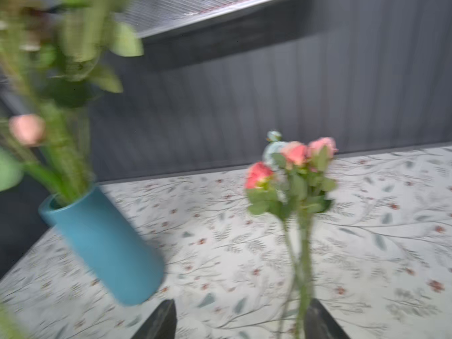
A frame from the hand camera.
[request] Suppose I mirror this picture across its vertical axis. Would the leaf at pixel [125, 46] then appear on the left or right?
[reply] right
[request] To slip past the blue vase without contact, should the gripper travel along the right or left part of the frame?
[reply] right
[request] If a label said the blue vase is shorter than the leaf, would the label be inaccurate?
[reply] yes
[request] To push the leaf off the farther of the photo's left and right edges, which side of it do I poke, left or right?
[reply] left
